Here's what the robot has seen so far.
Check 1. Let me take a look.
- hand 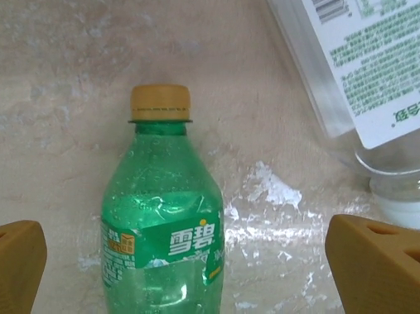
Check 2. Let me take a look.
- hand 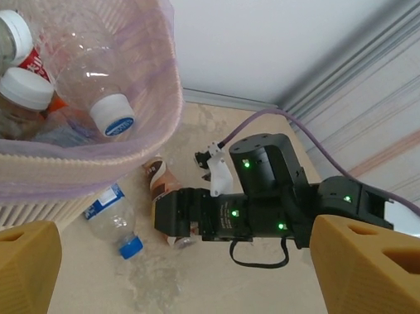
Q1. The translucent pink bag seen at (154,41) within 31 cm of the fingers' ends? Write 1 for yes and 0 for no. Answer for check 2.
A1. 1

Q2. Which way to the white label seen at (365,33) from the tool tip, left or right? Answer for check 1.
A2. Right.

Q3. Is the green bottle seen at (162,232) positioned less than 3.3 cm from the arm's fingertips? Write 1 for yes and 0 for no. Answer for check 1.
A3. 0

